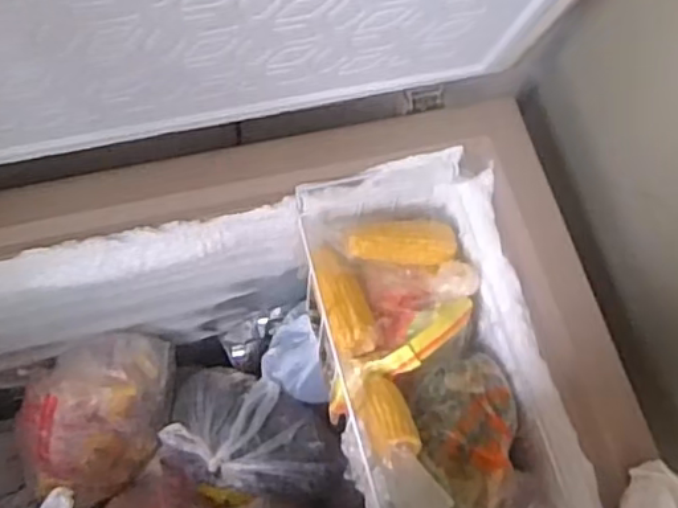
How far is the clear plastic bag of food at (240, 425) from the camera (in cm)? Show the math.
Edges: (172, 411), (344, 465)
Real size: about 24.9 cm
Size in pixels = sqrt((344 - 172)^2 + (465 - 411)^2) = 180 px
Focal length: about 770 px
Depth = focal length * real size / size in pixels = 770 * 24.9 / 180 = 106.5 cm
